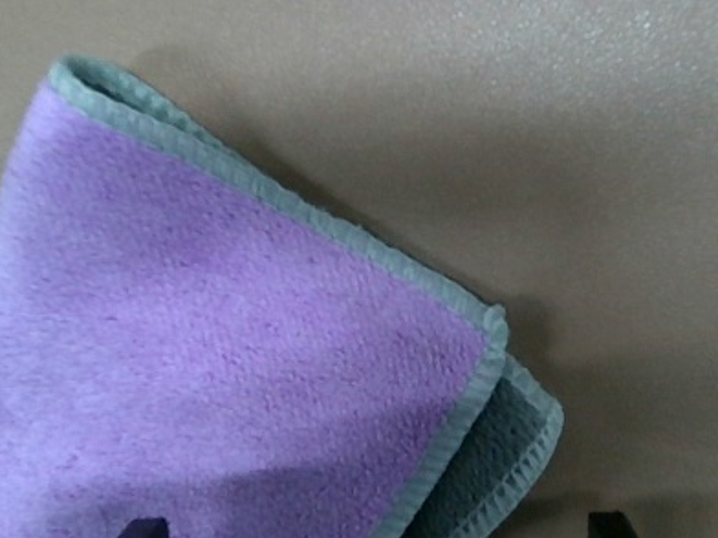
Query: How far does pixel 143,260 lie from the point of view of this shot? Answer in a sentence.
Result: From where the picture was taken, pixel 143,260 is about 6.2 inches away.
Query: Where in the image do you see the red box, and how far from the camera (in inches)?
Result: The camera can't see the red box from here.
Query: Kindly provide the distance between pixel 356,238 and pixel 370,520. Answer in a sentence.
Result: From pixel 356,238 to pixel 370,520 it is 2.4 inches.
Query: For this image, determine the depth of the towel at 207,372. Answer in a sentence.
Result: Judging by eye, the towel at 207,372 is 6.3 inches from the camera.
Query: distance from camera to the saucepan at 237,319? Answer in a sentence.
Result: I can't see the saucepan here.
